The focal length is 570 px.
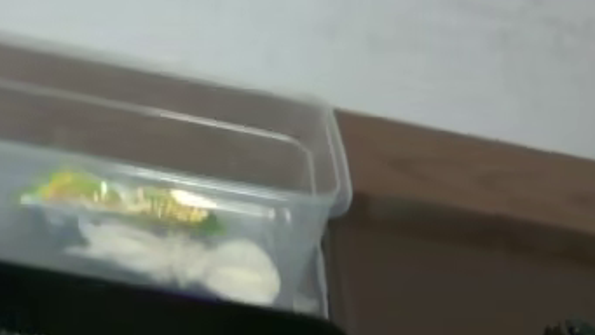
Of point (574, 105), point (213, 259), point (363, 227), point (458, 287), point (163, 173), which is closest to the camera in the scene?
point (163, 173)

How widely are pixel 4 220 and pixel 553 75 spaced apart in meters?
0.556

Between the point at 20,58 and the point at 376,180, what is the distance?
0.988 ft

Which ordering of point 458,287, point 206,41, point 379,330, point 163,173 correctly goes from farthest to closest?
point 206,41 > point 458,287 > point 379,330 > point 163,173

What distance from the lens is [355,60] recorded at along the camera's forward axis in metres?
0.592

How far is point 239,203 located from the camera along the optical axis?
0.265m

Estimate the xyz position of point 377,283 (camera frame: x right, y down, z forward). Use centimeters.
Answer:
(5.3, 7.8, 38.5)

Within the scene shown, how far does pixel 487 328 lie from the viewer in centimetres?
37.3

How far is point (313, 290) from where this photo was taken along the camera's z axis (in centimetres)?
36.3

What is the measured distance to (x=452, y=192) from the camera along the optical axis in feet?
1.707

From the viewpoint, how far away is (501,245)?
18.24 inches

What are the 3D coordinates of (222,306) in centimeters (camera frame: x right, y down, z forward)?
(-3.8, 7.0, 28.7)

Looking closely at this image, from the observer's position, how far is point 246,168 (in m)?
0.396

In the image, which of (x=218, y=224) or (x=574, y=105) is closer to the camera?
(x=218, y=224)

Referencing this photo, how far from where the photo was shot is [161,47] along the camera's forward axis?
573mm

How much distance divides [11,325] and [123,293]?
0.060 m

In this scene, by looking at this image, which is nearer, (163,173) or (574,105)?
(163,173)

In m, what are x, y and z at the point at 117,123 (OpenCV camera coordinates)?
(-0.122, -0.030, 0.378)

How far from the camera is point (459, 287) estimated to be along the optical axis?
0.403 m

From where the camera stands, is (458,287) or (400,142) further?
(400,142)

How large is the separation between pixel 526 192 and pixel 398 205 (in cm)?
16.7

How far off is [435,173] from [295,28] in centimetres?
19.9
